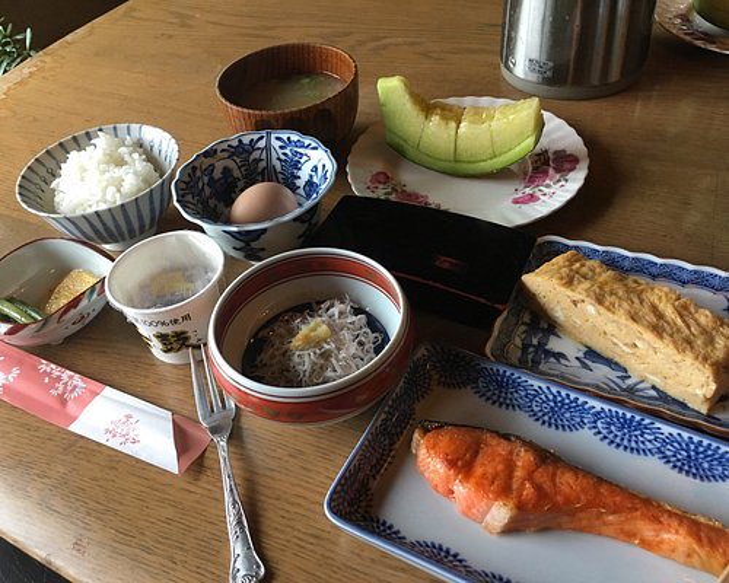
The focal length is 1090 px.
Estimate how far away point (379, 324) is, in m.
0.69
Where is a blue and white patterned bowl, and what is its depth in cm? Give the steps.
Position in the image: (245, 171)
Edges: (175, 206), (336, 171)
Size in pixels = √((336 - 175)² + (206 - 171)²) = 165 px
Real size ≈ 11.8 cm
Depth = focal length · real size / size in pixels = 1090 · 11.8 / 165 = 78.0 cm
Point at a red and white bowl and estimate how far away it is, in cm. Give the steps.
Position in the image: (290, 293)
Edges: (209, 350), (410, 314)
Size in pixels = √((410 - 209)² + (350 - 314)²) = 204 px
Real size ≈ 12.8 cm
Depth = focal length · real size / size in pixels = 1090 · 12.8 / 204 = 68.4 cm
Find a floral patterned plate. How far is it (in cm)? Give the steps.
Position in the image: (481, 191)
Edges: (347, 177), (586, 174)
Size in pixels = √((586 - 347)² + (177 - 174)²) = 239 px
Real size ≈ 18.1 cm
Depth = focal length · real size / size in pixels = 1090 · 18.1 / 239 = 82.5 cm
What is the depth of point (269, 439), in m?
0.67
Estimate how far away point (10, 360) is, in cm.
73.0
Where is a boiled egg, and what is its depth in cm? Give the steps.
Position in the image: (263, 203)
Edges: (231, 212), (292, 194)
Size in pixels = √((292 - 231)² + (212 - 194)²) = 64 px
Real size ≈ 4.4 cm
Depth = focal length · real size / size in pixels = 1090 · 4.4 / 64 = 74.9 cm
